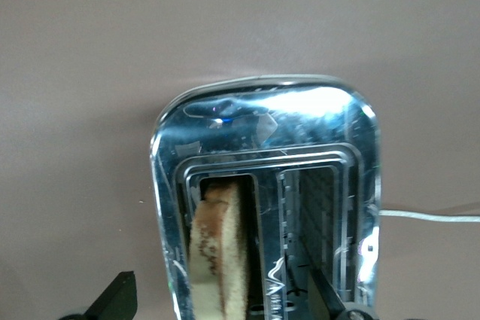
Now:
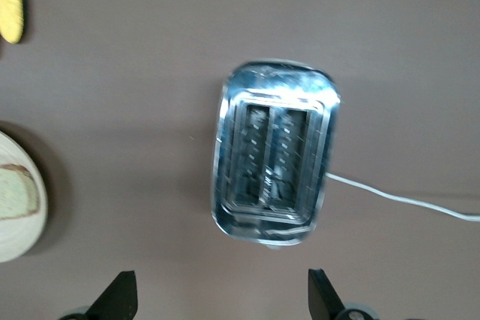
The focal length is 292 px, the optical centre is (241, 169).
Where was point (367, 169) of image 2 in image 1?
[404, 191]
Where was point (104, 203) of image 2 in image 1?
[40, 318]
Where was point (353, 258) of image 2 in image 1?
[403, 308]
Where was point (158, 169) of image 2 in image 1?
[103, 255]
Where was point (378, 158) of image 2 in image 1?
[417, 172]
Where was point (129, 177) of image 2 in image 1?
[65, 275]
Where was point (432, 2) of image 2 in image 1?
out of view
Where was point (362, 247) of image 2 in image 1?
[413, 292]
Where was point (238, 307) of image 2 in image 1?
out of view
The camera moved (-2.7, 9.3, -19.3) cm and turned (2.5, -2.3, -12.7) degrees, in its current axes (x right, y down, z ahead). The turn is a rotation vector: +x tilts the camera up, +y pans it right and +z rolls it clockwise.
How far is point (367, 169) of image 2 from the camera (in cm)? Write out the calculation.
Same point in image 1: (404, 191)
Lens distortion: small
Corrected for the turn = (404, 191) rotated by (-2.5, 2.3, 12.7) degrees = (410, 242)
Disparity in y = 242 − 169 = 73 px
Pixels from centre = 242 − 169 = 73 px
Depth = (focal length × move down − pixels from centre × move ahead) / disparity = (292 × 9.3 − 73 × (-19.3)) / 73 = (2715.6 − (-1408.9)) / 73 = 4124.5 / 73 = 56.5 cm
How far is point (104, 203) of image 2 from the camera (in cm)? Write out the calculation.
Same point in image 1: (40, 318)
Lens distortion: small
Corrected for the turn = (40, 318) rotated by (-2.5, 2.3, 12.7) degrees = (24, 283)
Disparity in x = 24 − 104 = -80 px
Pixels from centre = 24 − 241 = -217 px
Depth = (focal length × move right − pixels from centre × move ahead) / disparity = (292 × (-2.7) − (-217) × (-19.3)) / (-80) = (-788.4 − 4188.1) / (-80) = -4976.5 / (-80) = 62.2 cm
